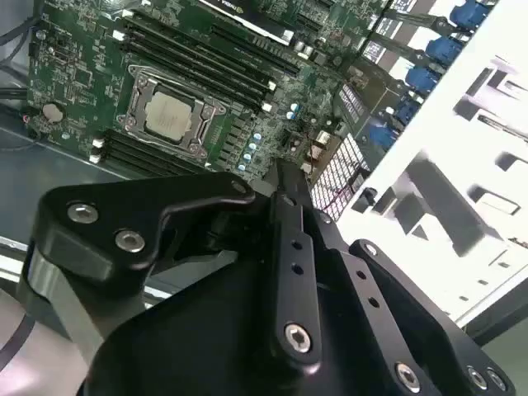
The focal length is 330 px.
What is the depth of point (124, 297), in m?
0.073
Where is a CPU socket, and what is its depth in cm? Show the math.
Pixel: (169, 115)
Edges: (154, 144), (180, 80)
Size in pixels = √((180 - 154)² + (144 - 80)²) = 69 px
Actual size ≈ 7.6 cm
Depth = focal length × actual size / size in pixels = 330 × 7.6 / 69 = 36.3 cm
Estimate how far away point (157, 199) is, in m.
0.091
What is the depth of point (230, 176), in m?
0.121
